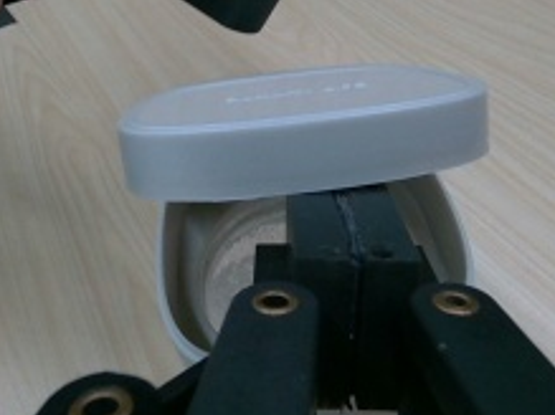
How much extra distance from the camera does pixel [459, 41] have compared with pixel [457, 201], in cm? Roughly is fine. ~9 cm
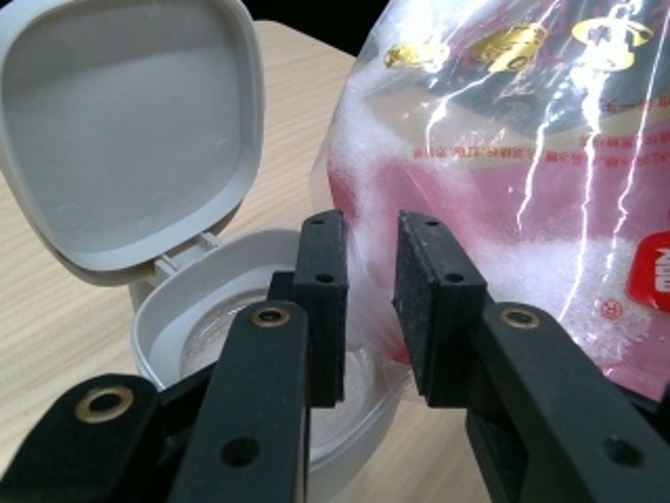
How much extra distance from the camera does pixel [122, 166] have compared with pixel [250, 338], in cm? Roughly is fine. ~6 cm
